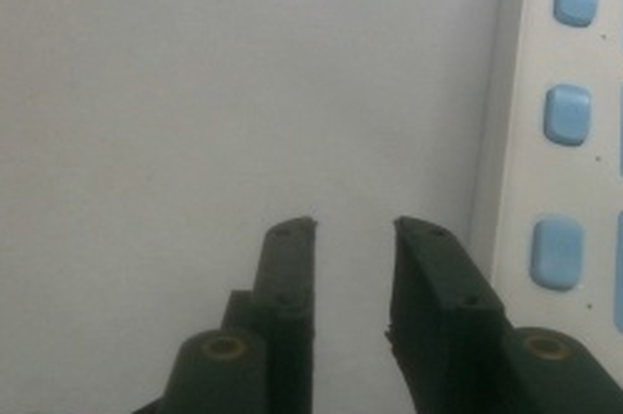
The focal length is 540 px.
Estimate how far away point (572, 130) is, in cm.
14.9
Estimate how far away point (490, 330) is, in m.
0.07
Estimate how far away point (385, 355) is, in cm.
15.8
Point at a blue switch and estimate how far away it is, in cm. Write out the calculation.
Pixel: (577, 1)
Edges: (554, 0), (596, 0)
Apparent size = 596 - 554 = 42 px
Physical size ~ 1.3 cm
Distance = focal length * physical size / apparent size = 540 * 1.3 / 42 = 16.7 cm
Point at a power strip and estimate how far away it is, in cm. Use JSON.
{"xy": [616, 239], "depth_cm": 14.1}
